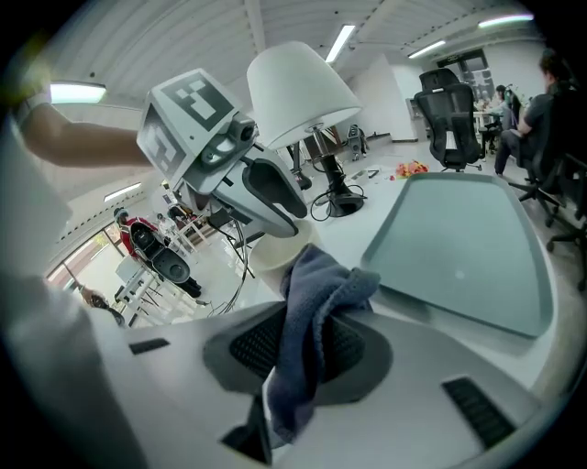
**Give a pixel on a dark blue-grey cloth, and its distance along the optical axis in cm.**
(312, 311), 8.6 centimeters

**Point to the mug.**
(274, 255)

